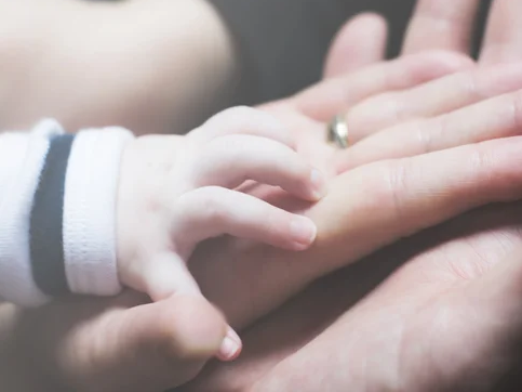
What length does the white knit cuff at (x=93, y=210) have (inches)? 1.8 inches
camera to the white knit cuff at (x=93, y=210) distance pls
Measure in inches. 10.3 inches
